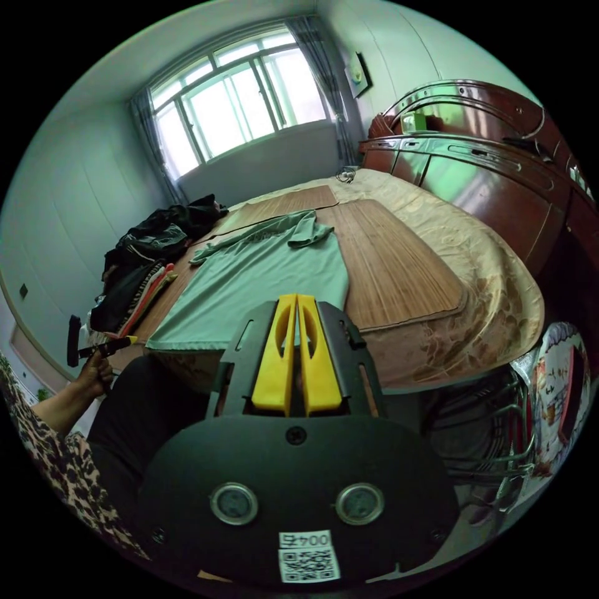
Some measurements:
Find the distance between the spot at 177,286 and the camera. I need it in centimetres. Tell me briefly.
The spot at 177,286 sits about 60.8 centimetres away.
What's the length of the vector from the spot at 177,286 to the spot at 426,221? I need it in centimetres. Tell me briefly.
Just about 93.9 centimetres.
What's the camera's distance to the spot at 397,402? I need it in centimetres. Tell me briefly.
Roughly 60.8 centimetres from the viewpoint.
dist the spot at 345,284 to the spot at 269,344? I need it in centimetres. Tell me briefly.
Roughly 30.5 centimetres in a straight line.
What's the distance to the spot at 345,284 from the camera position? I need it in centimetres. Tell me briefly.
Roughly 35.8 centimetres from the viewpoint.
Could you tell me how far apart the spot at 235,179 and the spot at 366,307 really are? I need it in centimetres. Tell me briefly.
Close to 244.7 centimetres.
Find the depth of the spot at 366,307. I need it in centimetres. Tell me briefly.
30.4 centimetres.
